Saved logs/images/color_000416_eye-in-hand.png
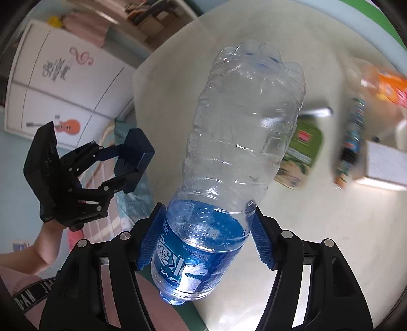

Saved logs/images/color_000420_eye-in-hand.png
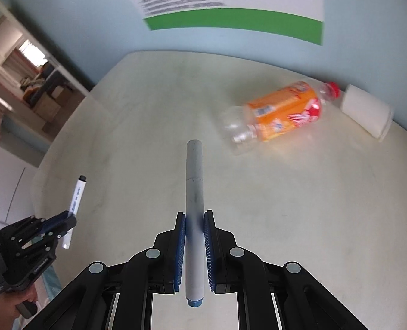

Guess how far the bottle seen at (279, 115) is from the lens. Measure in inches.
9.9 inches
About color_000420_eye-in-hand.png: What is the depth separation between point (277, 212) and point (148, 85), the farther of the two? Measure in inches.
9.2 inches
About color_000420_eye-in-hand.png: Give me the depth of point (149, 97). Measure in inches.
17.9 inches
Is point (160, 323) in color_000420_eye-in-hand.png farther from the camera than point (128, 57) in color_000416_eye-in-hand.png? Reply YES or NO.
NO
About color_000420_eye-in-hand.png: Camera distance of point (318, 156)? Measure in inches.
10.4 inches
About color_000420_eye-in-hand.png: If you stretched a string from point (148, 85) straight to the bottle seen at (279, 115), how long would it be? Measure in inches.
15.3 inches
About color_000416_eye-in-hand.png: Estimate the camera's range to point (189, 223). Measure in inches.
3.7 inches
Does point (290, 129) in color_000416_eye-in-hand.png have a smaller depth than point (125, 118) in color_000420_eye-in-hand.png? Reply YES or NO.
YES
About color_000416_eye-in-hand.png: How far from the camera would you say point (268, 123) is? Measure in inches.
5.0 inches
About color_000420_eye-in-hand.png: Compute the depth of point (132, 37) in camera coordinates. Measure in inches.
20.9 inches
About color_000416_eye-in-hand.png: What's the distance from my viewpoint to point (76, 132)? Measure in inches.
68.7 inches
